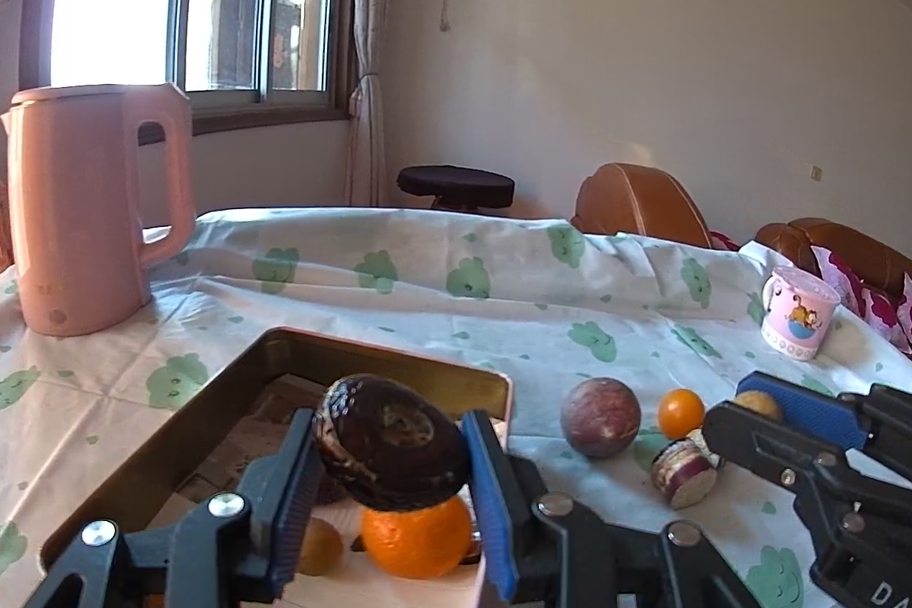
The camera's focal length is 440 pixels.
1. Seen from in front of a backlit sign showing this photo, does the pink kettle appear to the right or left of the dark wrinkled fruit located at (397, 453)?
left
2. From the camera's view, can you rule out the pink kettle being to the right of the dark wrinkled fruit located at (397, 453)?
yes
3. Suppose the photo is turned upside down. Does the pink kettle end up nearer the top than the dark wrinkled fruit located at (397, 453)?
no
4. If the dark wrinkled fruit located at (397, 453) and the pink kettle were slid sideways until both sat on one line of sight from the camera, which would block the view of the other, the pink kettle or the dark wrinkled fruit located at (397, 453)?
the dark wrinkled fruit
